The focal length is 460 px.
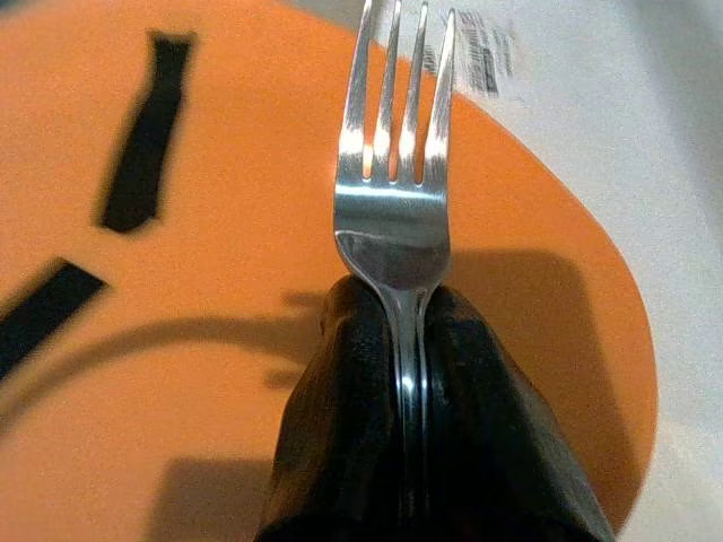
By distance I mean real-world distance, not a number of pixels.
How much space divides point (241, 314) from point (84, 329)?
3.8 centimetres

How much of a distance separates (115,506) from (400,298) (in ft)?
0.230

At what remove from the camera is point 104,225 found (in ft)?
0.413

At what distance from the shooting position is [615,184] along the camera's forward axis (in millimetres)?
158

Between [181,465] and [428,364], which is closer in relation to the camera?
[428,364]

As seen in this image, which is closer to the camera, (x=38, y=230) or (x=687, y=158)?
(x=38, y=230)

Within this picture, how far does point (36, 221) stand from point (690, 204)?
0.653 feet

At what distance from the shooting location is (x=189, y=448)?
0.317 feet

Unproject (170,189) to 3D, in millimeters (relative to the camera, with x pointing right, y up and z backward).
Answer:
(-56, 23, -132)

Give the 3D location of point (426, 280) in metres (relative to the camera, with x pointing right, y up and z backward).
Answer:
(0.013, -0.003, -0.093)

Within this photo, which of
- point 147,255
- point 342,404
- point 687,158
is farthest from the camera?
point 687,158

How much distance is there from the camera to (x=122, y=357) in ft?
0.349

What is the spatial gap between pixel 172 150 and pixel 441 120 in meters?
0.082

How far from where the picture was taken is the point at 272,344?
0.107m

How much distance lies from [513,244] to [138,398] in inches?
3.96

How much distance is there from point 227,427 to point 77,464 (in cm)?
3.1

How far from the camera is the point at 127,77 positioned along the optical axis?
15.3 centimetres

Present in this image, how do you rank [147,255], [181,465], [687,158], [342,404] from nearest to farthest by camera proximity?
1. [342,404]
2. [181,465]
3. [147,255]
4. [687,158]

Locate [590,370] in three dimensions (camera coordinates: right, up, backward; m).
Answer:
(0.056, -0.026, -0.112)

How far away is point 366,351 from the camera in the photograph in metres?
0.068

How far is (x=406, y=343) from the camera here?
0.078 m

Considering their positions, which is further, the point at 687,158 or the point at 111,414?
the point at 687,158

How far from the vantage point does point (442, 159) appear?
0.116 m
